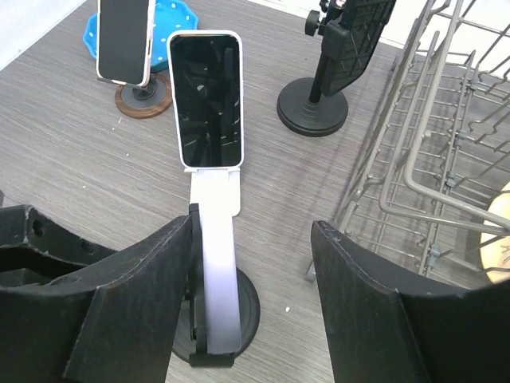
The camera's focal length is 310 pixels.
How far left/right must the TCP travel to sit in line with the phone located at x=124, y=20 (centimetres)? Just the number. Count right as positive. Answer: -17.0
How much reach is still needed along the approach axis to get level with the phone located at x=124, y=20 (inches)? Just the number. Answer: 13.6
